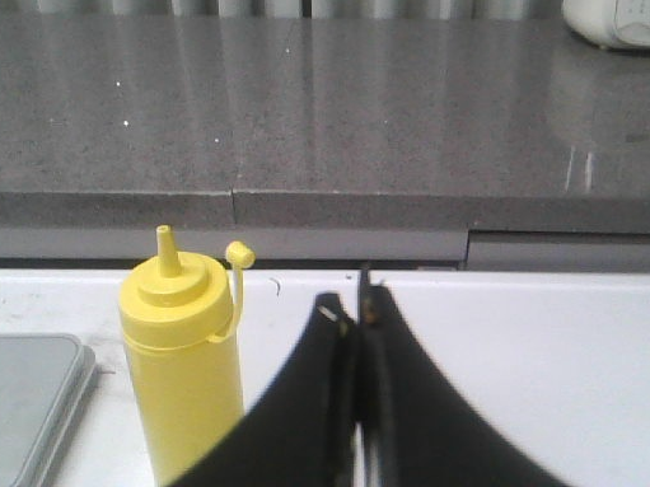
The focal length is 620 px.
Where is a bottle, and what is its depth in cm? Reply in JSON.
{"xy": [178, 309], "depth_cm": 33.7}
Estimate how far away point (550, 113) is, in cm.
75.3
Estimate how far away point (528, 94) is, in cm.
80.8
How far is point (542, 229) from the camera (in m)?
0.594
